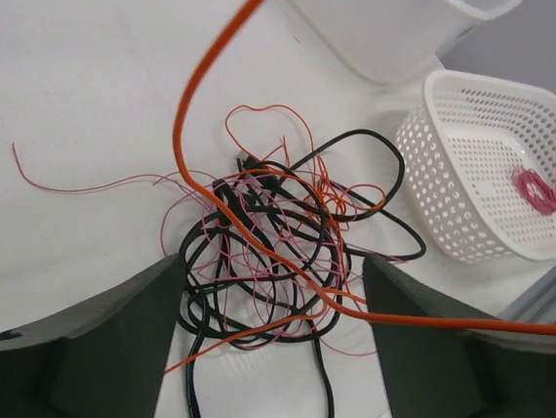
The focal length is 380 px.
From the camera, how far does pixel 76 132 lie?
313 millimetres

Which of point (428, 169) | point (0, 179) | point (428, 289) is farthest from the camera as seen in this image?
point (428, 169)

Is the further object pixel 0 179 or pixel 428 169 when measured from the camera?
pixel 428 169

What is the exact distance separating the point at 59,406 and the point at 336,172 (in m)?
0.379

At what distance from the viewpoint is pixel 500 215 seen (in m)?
0.521

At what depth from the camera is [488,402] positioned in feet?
0.204

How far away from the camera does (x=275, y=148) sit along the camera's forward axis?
0.400m

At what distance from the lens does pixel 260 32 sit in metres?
0.476

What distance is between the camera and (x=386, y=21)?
447mm

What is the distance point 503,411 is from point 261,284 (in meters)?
0.268

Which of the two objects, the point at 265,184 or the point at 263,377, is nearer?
the point at 263,377

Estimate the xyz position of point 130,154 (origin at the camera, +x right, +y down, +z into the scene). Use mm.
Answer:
(-126, -46, 325)

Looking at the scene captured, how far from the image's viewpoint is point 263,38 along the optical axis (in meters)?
0.473

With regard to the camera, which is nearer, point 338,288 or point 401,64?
point 338,288

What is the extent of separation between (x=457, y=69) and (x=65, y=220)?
0.695 metres

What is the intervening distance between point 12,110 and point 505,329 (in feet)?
1.157

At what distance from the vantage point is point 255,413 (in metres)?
0.275

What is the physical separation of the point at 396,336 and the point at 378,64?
0.459 m

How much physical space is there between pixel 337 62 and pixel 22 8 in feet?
1.166

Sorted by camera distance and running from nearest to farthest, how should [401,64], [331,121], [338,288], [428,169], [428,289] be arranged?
1. [428,289]
2. [338,288]
3. [428,169]
4. [331,121]
5. [401,64]

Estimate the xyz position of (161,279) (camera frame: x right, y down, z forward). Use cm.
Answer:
(-3.8, 2.3, 12.3)

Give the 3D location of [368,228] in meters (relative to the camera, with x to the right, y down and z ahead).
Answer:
(0.095, 0.020, 0.406)

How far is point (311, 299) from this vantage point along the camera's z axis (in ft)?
1.025
